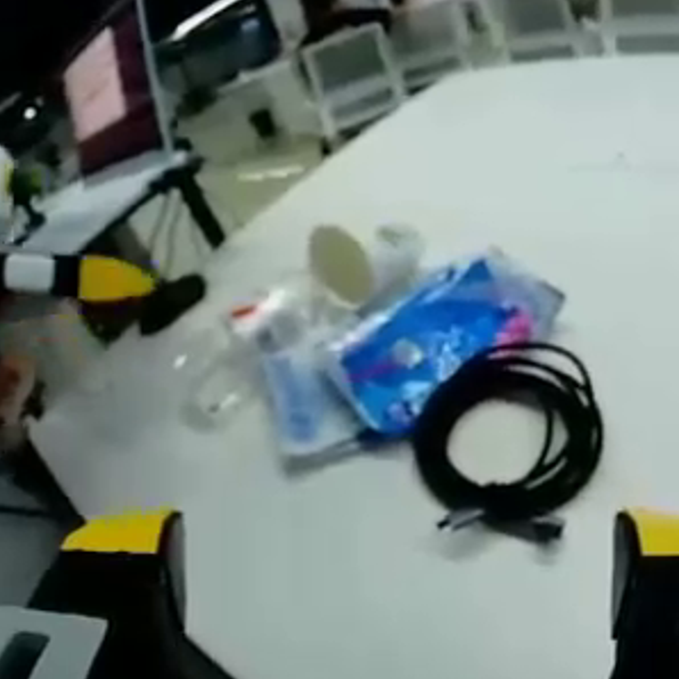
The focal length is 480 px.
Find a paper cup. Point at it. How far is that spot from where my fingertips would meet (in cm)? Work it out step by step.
Where the fingertips would meet: pixel (420, 500), depth ≈ 12.8 cm
Paper cup: pixel (352, 267), depth ≈ 38.1 cm
Ahead = object depth − fingertip depth = 38.1 − 12.8 = 25.3 cm
Right of the fingertips ≈ -3.3 cm
Down from the fingertips ≈ -8.4 cm
Distance = √(ahead² + right² + down²) = √(25.3² + (-3.3)² + (-8.4)²) = 26.9 cm
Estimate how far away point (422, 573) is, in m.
0.22
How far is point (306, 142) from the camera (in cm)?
395.1
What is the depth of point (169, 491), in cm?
31.7
